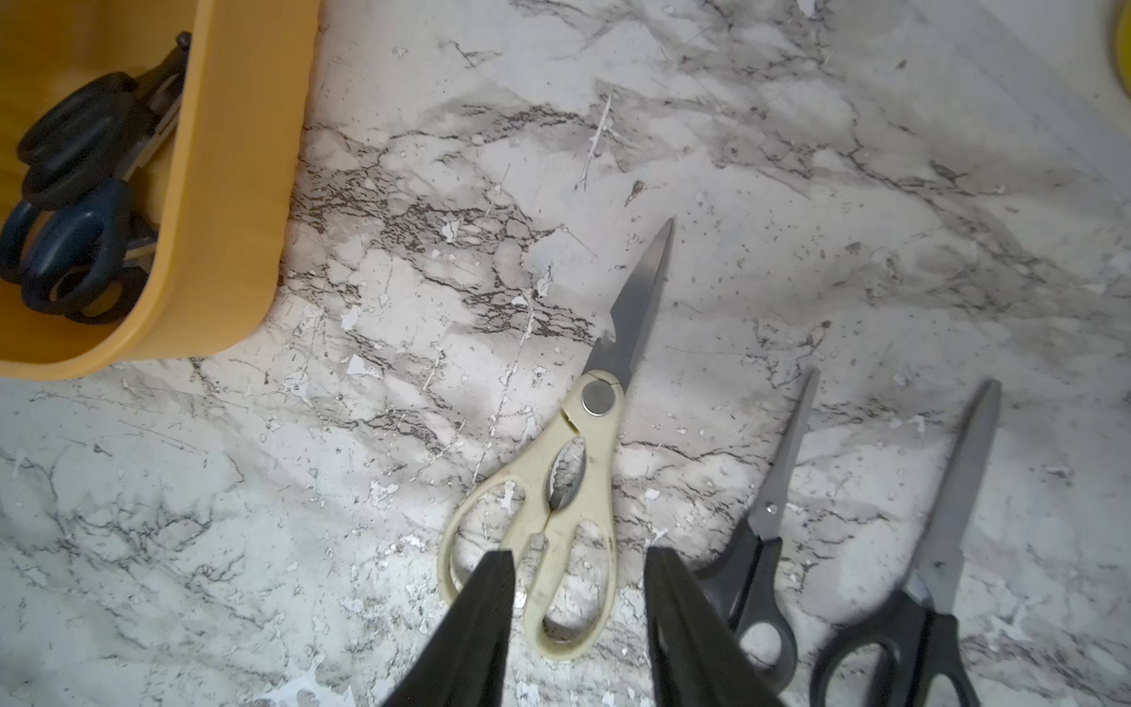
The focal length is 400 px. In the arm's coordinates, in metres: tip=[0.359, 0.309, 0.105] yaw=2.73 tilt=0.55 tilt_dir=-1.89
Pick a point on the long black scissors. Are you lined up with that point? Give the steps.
Long black scissors: at (736, 580)
Where the gripper would land: (580, 488)
Gap right in the image: about 0.069 m
Gap up in the image: about -0.036 m
Image right, in the arm's axes = (cos(yaw), sin(yaw)) = (cos(2.73), sin(2.73)) = (-0.916, 0.400)
Image up, in the arm's axes = (-sin(yaw), cos(yaw)) = (-0.400, -0.916)
Move = gap right * image right + gap up * image up = 0.069 * (-0.916, 0.400) + (-0.036) * (-0.400, -0.916) = (-0.049, 0.061) m
New position = tip + move = (0.359, 0.309) + (-0.049, 0.061) = (0.310, 0.370) m
Length of the move = sqrt((-0.049)^2 + 0.061^2) = 0.078 m
Lined up (within 0.02 m)? 0.078 >= 0.02, so no
